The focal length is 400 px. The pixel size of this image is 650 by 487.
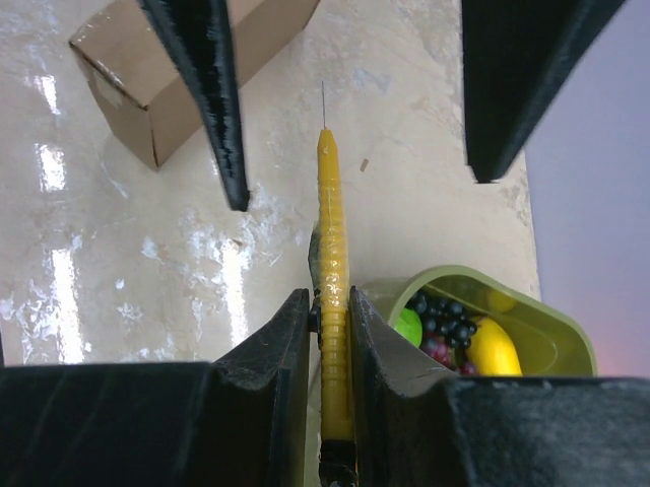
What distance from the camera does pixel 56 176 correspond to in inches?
15.92

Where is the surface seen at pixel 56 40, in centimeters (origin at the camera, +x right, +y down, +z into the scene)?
(-28.7, -21.7, 40.9)

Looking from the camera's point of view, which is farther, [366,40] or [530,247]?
[530,247]

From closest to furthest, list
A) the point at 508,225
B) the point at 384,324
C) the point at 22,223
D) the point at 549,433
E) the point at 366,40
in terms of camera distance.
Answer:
the point at 549,433, the point at 384,324, the point at 22,223, the point at 366,40, the point at 508,225

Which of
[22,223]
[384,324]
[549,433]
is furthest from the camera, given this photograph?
[22,223]

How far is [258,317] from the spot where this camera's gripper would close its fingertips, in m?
0.342

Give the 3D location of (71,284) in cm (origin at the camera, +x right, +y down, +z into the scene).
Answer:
(-26.8, 3.6, 40.6)

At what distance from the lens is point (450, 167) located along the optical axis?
1.911ft

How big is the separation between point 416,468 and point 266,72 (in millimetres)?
516

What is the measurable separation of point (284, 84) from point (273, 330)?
456mm

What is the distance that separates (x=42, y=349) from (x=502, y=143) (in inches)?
18.10

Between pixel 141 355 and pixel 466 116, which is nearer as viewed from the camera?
pixel 466 116

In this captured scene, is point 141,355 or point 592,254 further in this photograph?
point 592,254

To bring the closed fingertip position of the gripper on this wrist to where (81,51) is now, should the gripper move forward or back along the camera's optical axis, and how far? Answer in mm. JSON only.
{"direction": "forward", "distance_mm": 105}

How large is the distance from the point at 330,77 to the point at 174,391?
0.540 metres

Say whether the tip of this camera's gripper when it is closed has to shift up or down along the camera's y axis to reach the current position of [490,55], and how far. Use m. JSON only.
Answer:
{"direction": "up", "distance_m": 0.072}

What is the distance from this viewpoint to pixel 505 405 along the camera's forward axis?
0.033m

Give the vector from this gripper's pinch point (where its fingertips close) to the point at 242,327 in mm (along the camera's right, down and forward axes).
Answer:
(-105, 73, 317)

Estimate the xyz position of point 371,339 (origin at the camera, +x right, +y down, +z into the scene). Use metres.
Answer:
(0.009, 0.022, 0.096)

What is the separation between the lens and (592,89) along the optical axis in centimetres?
53.0

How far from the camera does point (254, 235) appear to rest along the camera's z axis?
475 mm

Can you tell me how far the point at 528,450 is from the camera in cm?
3.0

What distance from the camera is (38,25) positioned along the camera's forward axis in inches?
15.89

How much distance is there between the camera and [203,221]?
1.494 ft

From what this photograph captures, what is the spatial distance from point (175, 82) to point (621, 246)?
1.825 ft

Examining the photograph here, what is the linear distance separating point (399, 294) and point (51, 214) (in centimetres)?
35.7

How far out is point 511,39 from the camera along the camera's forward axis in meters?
0.102
